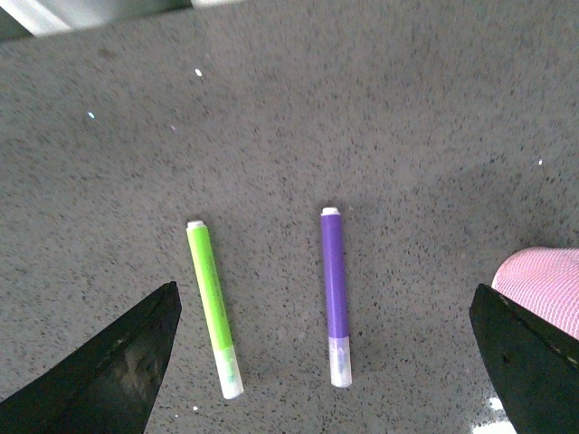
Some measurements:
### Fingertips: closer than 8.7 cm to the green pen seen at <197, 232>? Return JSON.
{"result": false}

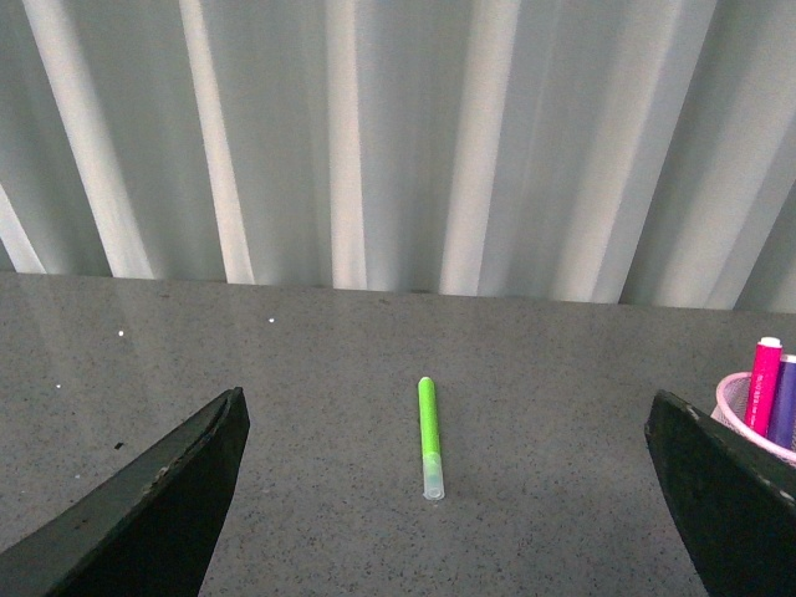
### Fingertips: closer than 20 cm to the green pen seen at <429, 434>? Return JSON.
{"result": false}

